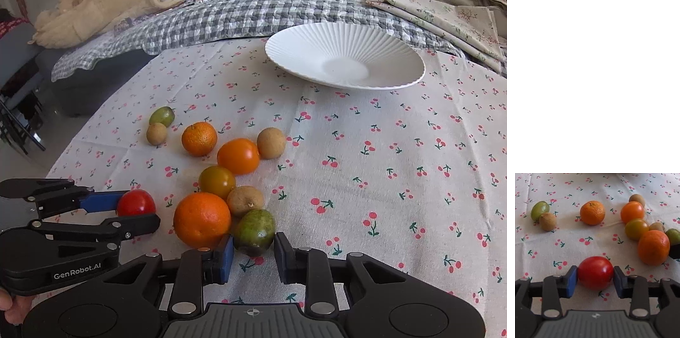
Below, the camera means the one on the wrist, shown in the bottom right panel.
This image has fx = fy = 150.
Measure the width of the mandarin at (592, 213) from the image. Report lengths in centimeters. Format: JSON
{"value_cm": 3.6}

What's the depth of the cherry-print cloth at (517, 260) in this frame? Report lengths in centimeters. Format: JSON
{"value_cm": 18.1}

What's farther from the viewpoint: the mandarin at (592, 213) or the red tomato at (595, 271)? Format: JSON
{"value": "mandarin"}

